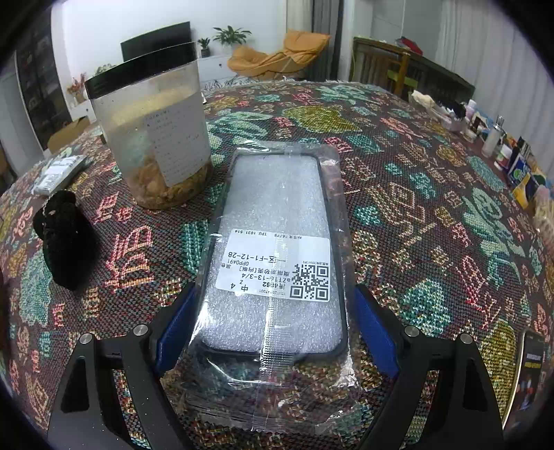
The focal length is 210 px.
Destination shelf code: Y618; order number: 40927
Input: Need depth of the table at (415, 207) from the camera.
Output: Its depth is about 0.166 m.
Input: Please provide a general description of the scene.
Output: A grey item with rounded corners, sealed in clear plastic with a white printed label, lies on a surface covered by a dark cloth with a colourful paisley-like pattern. A container with a black lid stands nearby, and assorted items line the right side of the surface. An orange-brown chair and green plants are visible in the background.
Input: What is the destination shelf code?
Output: Y618
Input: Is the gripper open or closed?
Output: The gripper is open.
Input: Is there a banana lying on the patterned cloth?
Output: No, there is not.
